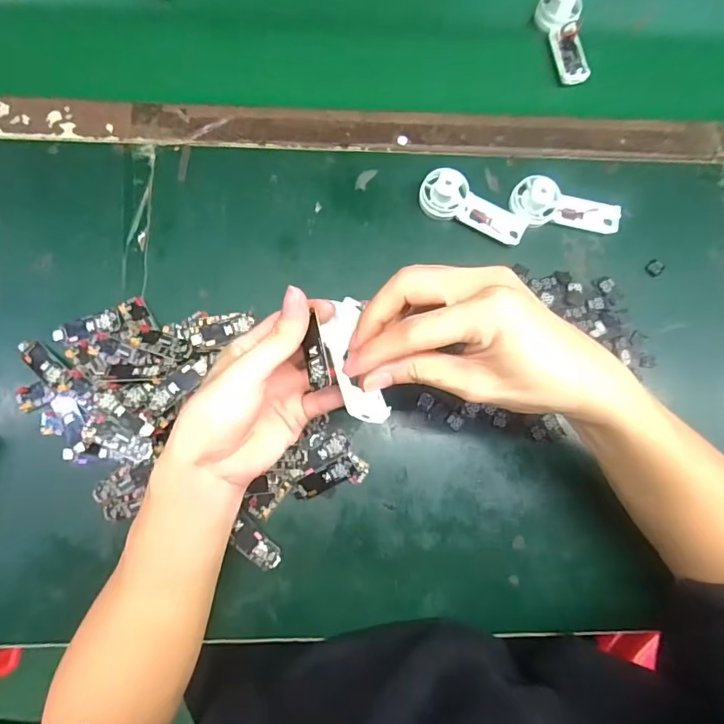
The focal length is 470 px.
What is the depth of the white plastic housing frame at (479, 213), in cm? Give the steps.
Edge pixels: (420, 185), (528, 225)
Real size ≈ 9.7 cm
Apparent size = sqrt((528 - 420)^2 + (225 - 185)^2) = 115 px
Distance = focal length * real size / apparent size = 470 * 9.7 / 115 = 39.6 cm
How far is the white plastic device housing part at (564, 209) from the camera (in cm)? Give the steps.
Edge pixels: (511, 190), (616, 233)
Real size ≈ 9.5 cm
Apparent size = sqrt((616 - 511)^2 + (233 - 190)^2) = 113 px
Distance = focal length * real size / apparent size = 470 * 9.5 / 113 = 39.5 cm
